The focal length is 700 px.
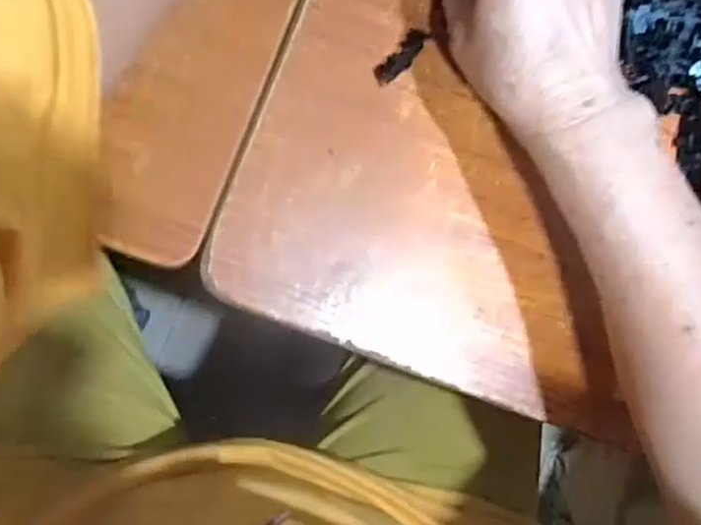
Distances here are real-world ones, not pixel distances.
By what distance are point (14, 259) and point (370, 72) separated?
22.4 cm

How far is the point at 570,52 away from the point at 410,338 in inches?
6.36

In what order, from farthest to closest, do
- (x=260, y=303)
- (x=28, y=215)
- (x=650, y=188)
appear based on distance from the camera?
(x=260, y=303)
(x=650, y=188)
(x=28, y=215)

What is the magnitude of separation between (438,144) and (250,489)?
0.222 meters

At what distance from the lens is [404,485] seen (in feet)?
1.463

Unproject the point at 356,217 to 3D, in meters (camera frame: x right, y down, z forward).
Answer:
(0.003, -0.024, 0.377)

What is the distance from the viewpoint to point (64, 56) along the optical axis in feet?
0.805

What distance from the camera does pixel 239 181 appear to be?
365mm

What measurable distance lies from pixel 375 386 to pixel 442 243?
15.9 centimetres

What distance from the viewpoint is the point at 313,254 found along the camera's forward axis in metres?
0.370

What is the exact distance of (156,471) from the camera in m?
0.400

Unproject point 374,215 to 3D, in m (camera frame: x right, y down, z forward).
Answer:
(0.012, -0.025, 0.380)

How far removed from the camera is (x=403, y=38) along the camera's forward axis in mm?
385

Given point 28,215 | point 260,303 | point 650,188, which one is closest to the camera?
point 28,215

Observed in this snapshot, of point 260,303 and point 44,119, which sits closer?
point 44,119

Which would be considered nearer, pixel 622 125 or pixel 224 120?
pixel 622 125

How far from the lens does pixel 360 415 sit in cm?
50.1

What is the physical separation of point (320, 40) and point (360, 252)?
116 mm

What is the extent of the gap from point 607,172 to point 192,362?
2.351ft

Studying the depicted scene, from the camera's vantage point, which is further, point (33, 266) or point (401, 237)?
point (401, 237)

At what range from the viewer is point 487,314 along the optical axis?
1.281 ft

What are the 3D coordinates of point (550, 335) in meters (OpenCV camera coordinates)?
(0.110, 0.041, 0.395)

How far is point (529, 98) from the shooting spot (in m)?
0.323
